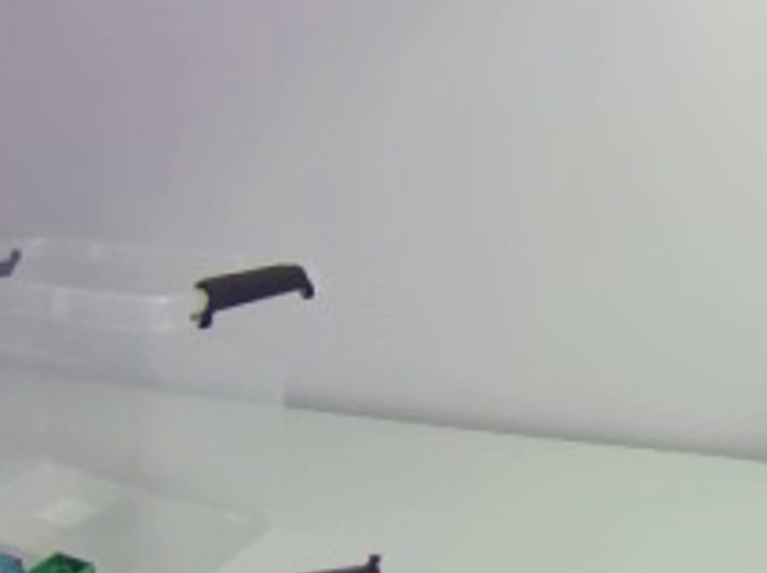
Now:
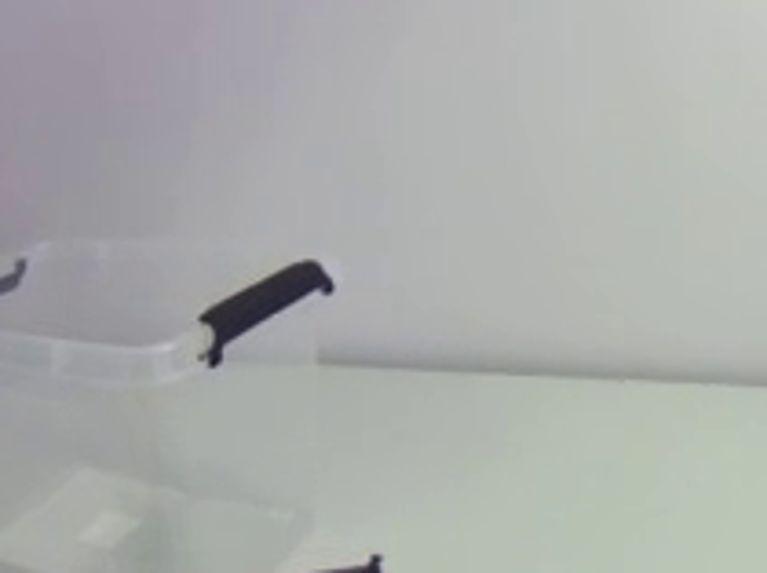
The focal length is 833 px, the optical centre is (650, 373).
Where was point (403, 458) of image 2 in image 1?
[358, 483]
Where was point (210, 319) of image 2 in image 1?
[204, 286]
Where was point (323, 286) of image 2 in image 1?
[303, 289]
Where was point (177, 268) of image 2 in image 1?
[162, 271]
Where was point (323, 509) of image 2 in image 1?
[280, 519]
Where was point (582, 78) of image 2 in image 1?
[550, 148]
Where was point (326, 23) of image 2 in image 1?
[319, 79]
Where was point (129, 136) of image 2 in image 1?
[121, 168]
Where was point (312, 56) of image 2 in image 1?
[302, 108]
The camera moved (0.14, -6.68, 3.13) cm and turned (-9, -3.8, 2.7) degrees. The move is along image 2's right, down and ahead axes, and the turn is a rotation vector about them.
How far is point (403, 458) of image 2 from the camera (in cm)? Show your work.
Match in image 1: (358, 483)
Lens distortion: too large to triangulate
Depth by eye: about 60.8 cm
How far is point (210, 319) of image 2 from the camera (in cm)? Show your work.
Match in image 1: (204, 286)
Lens distortion: too large to triangulate
Depth by eye: about 34.5 cm
